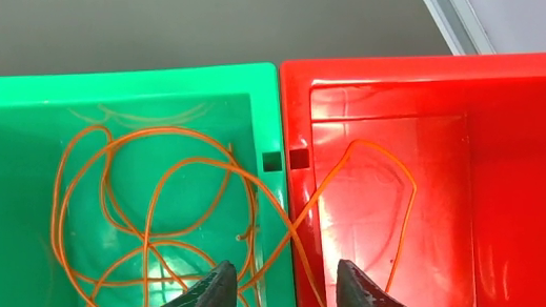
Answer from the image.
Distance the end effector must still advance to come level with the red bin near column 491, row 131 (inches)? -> 3.4 inches
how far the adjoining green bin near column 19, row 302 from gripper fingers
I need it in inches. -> 4.4 inches
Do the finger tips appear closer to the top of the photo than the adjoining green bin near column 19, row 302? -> yes
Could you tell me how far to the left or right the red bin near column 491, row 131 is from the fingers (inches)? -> right by 4.1 inches
